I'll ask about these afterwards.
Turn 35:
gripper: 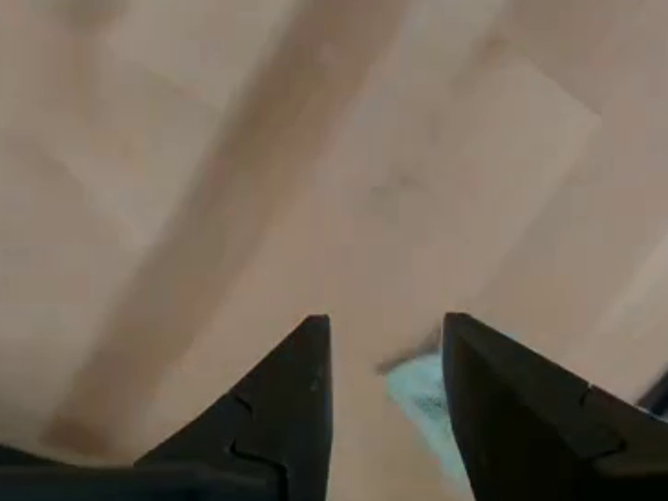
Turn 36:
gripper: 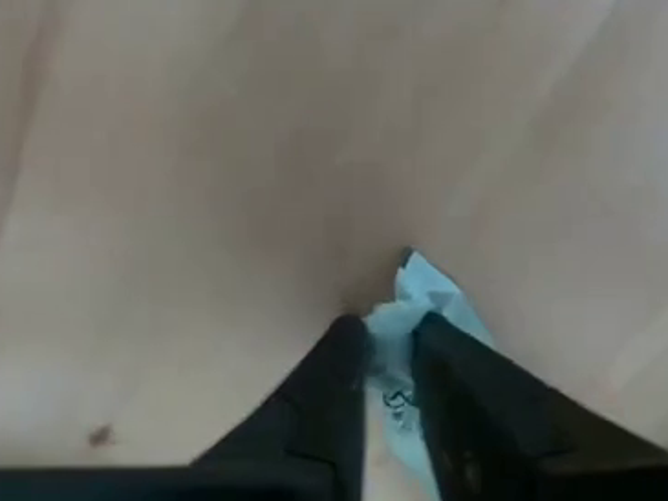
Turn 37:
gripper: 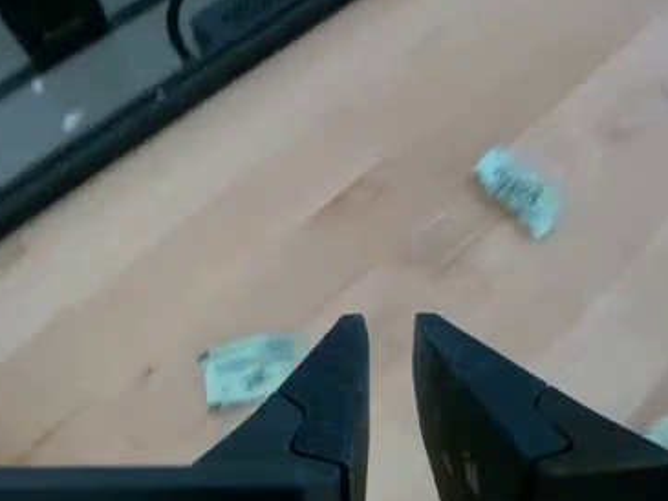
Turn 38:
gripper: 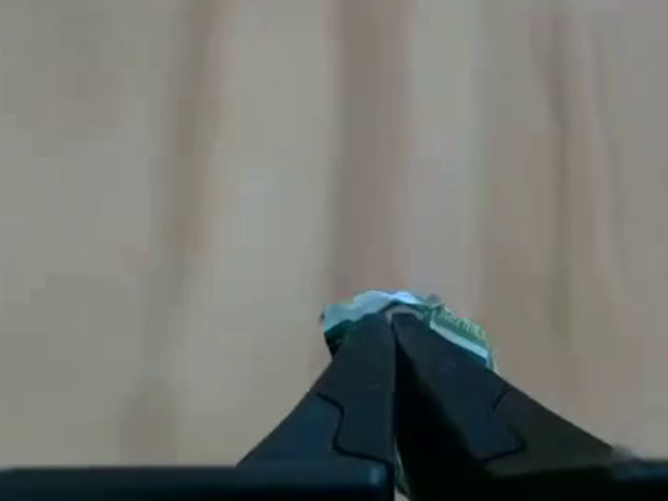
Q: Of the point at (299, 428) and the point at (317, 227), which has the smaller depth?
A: point at (299, 428)
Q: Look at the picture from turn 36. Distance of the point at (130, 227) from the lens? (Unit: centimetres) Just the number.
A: 8.8
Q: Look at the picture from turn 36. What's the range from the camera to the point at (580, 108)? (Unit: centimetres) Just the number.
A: 8.4
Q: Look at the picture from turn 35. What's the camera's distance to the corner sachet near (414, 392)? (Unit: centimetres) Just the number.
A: 20.3
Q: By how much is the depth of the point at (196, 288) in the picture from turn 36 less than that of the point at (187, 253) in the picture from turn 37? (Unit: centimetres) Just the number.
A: 23.4
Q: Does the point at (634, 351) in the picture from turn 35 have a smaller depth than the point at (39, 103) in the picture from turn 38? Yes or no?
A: No
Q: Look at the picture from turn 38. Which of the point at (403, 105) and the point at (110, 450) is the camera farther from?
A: point at (403, 105)
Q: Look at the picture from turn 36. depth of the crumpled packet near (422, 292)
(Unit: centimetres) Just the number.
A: 9.8
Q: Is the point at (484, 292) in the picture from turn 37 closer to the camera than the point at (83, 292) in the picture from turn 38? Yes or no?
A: No
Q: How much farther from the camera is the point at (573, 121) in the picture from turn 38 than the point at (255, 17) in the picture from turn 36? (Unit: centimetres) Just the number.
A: 10.6
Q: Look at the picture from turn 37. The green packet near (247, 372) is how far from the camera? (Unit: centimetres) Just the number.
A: 29.5
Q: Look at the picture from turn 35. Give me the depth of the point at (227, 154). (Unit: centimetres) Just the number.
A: 15.5
